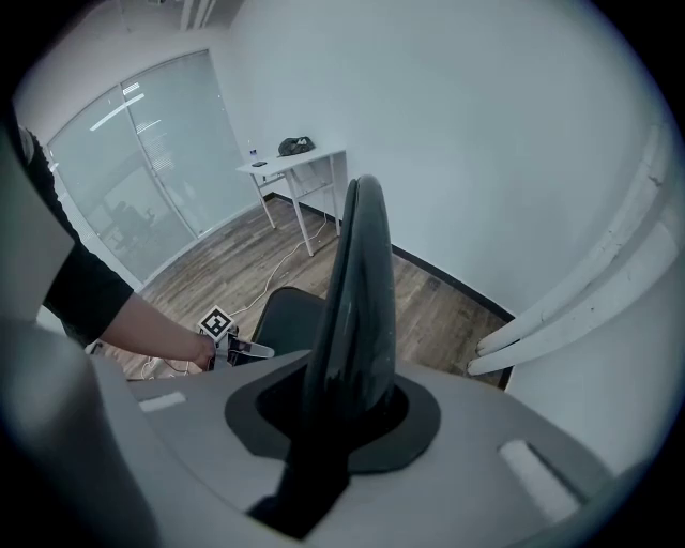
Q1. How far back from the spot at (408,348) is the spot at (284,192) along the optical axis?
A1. About 1.35 m.

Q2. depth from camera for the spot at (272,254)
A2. About 1.58 m.

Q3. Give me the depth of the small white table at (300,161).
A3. About 0.93 m.

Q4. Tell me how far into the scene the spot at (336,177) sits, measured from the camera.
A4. About 1.28 m.

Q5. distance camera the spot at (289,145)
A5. About 1.12 m.

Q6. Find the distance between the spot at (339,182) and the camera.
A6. About 1.30 m.

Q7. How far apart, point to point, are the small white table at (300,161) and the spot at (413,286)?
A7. About 1.19 m.

